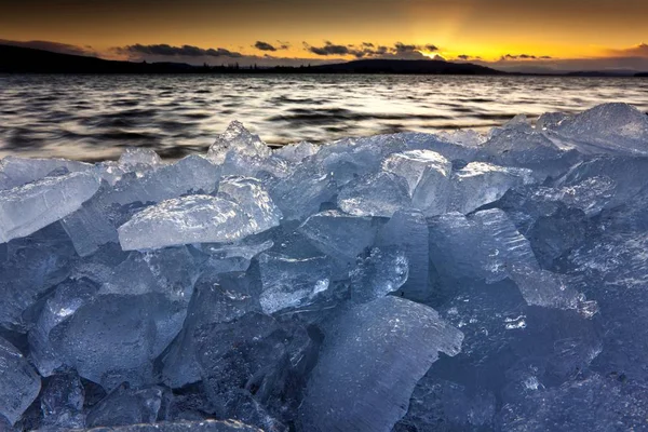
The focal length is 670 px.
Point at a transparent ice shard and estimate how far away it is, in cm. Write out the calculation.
Position in the image: (187, 224)
Edges: (118, 231), (255, 219)
Size in pixels = √((255 - 118)² + (231 - 219)²) = 138 px
Actual size ≈ 19.0 cm
Distance = focal length × actual size / size in pixels = 670 × 19.0 / 138 = 92.2 cm
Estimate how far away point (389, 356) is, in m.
0.81
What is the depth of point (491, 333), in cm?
88.1
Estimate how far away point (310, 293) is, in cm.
93.6
